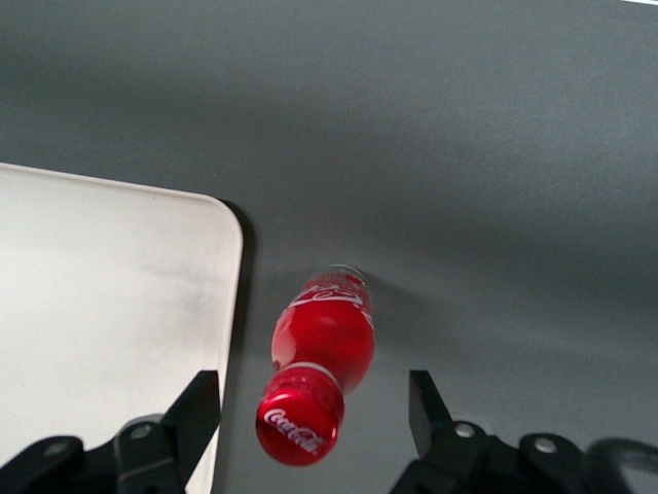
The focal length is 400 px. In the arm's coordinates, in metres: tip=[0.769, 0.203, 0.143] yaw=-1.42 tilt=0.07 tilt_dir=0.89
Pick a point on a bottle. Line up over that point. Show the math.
Bottle: at (322, 355)
Going straight down, the gripper lands at: (308, 383)
Error right in the image: about 0.006 m
Error up in the image: about 0.014 m
Image right, in the arm's axes = (cos(yaw), sin(yaw)) = (cos(-1.42), sin(-1.42)) = (0.150, -0.989)
Image up, in the arm's axes = (-sin(yaw), cos(yaw)) = (0.989, 0.150)
Move = error right * image right + error up * image up = 0.006 * (0.150, -0.989) + 0.014 * (0.989, 0.150) = (0.015, -0.004) m
Goal = tip + move = (0.769, 0.203) + (0.015, -0.004) = (0.784, 0.199) m
Distance to move = sqrt(0.015^2 + (-0.004)^2) = 0.016 m
Lined up already (within 0.02 m)? 0.016 < 0.02, so yes
